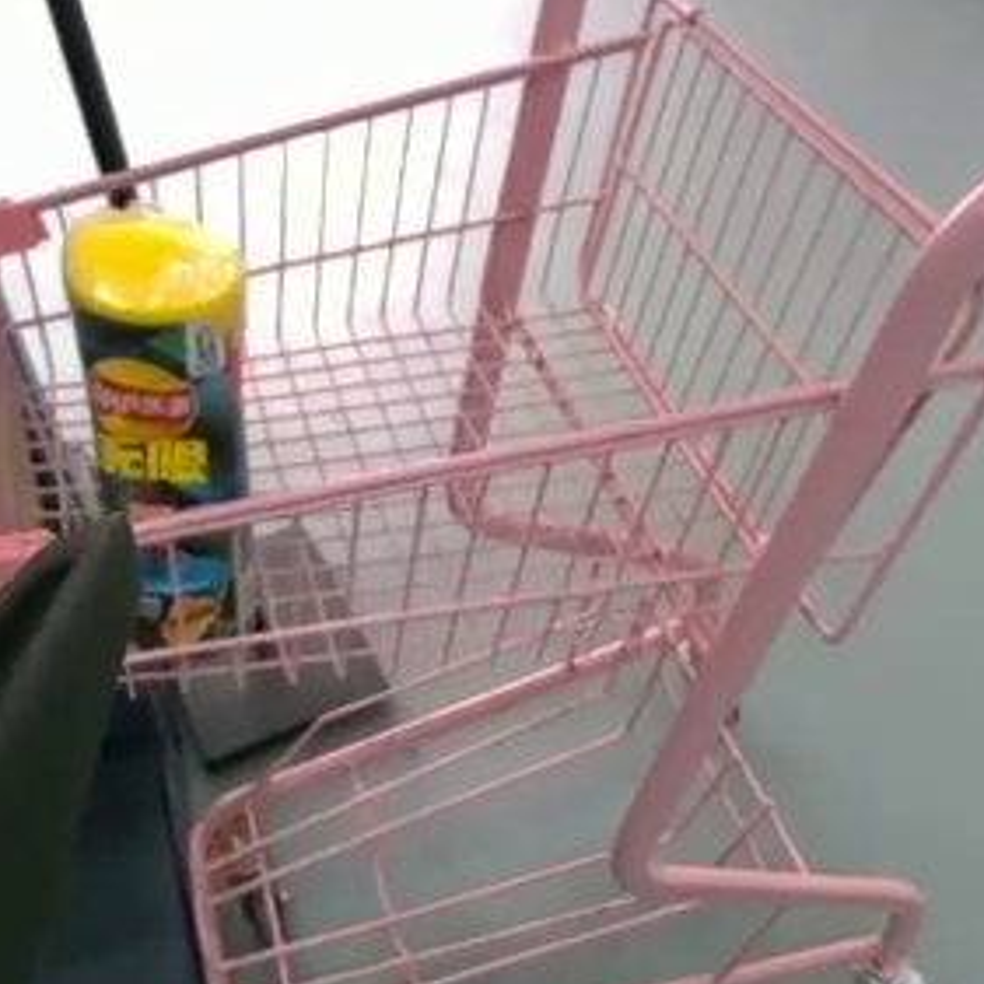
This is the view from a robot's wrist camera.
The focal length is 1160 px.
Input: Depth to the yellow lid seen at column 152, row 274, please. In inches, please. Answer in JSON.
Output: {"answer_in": 17.1}
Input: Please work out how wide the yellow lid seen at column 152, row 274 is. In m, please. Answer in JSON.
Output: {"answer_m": 0.066}
